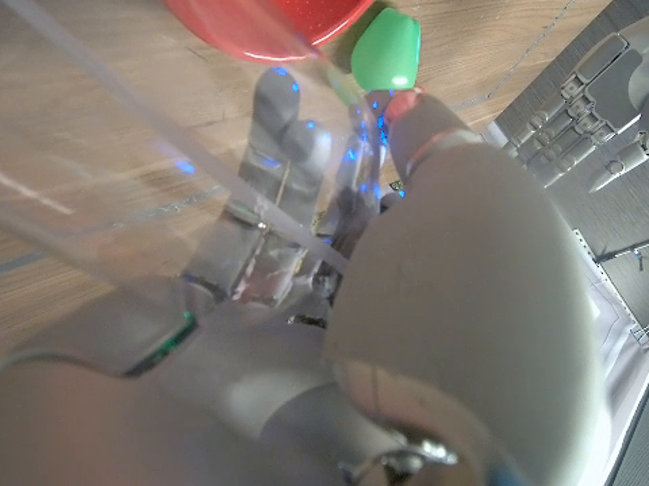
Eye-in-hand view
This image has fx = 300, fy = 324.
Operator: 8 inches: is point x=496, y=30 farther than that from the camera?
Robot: yes
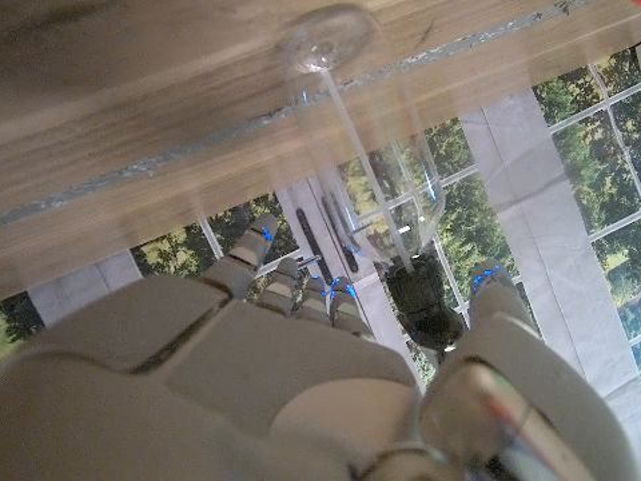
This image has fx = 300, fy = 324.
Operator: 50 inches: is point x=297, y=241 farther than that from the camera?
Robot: no
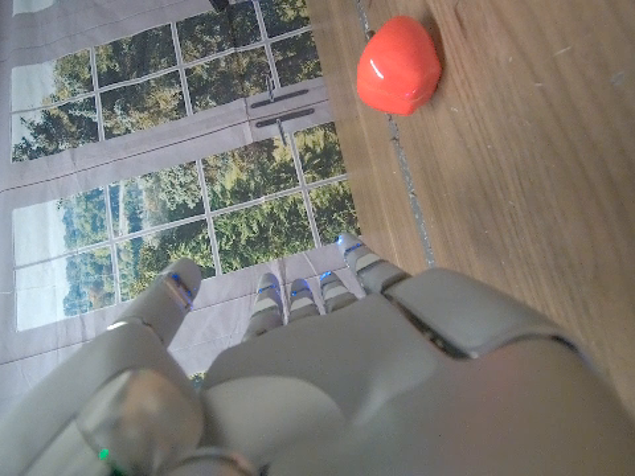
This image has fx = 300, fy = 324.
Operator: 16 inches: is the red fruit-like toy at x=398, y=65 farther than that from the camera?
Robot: no
